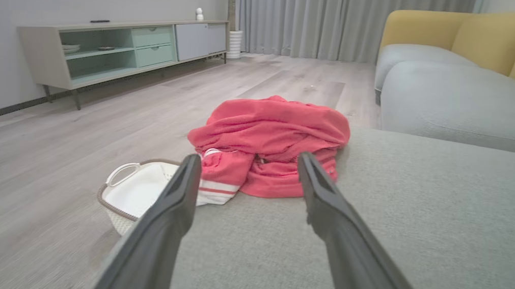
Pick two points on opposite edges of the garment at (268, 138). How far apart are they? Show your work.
Actual span ≈ 12.7 cm
Endpoints: (265, 98), (274, 197)
Span in the image = √((274 - 265)² + (197 - 98)²) = 99 px
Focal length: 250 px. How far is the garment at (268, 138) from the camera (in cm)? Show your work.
Depth = focal length × actual span / span in the image = 250 × 12.7 / 99 = 32.1 cm
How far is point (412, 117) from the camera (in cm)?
73.5
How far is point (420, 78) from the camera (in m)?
1.04
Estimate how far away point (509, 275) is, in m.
0.21
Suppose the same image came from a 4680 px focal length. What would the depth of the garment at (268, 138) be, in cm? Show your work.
Depth = focal length × actual span / span in the image = 4680 × 12.7 / 99 = 600.4 cm
